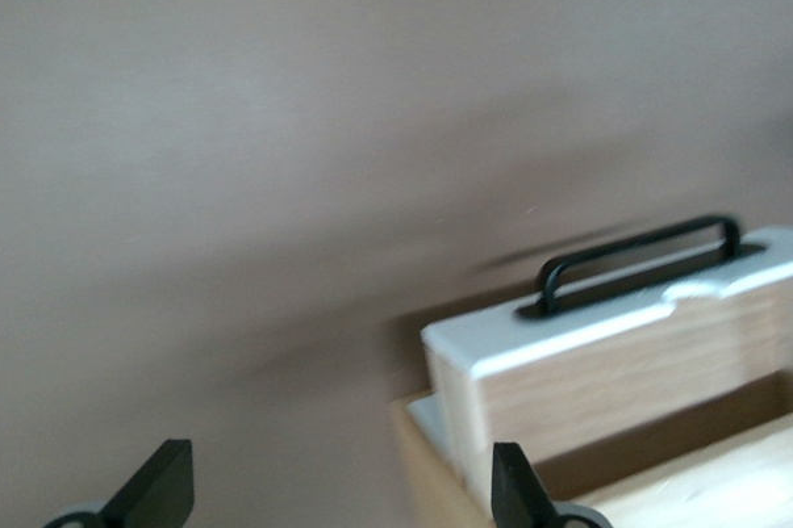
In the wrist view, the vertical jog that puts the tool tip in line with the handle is 0.065 meters up.
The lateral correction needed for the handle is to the right.
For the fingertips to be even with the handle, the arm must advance 0.206 meters.
